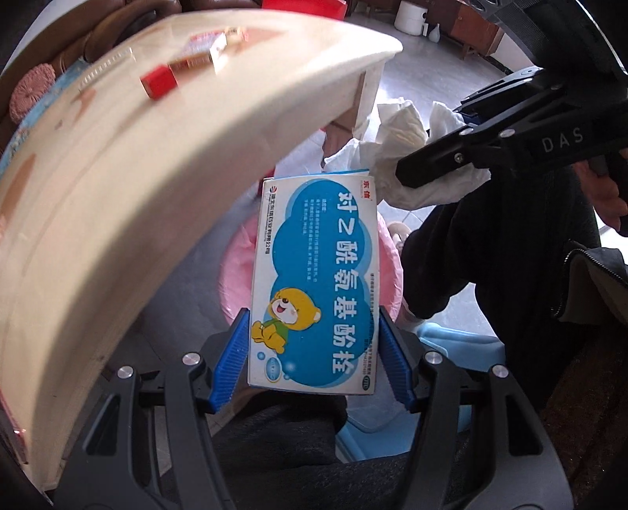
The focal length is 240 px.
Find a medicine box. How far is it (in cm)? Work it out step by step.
Pixel: (314, 283)
Edge pixels: (252, 279), (379, 284)
Size in pixels = √((379 − 252)² + (284 − 279)²) = 127 px
Physical size ≈ 5.8 cm
Depth = focal length × physical size / size in pixels = 240 × 5.8 / 127 = 11.0 cm
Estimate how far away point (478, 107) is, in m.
0.101
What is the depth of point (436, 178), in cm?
11.1
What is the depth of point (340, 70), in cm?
21.0
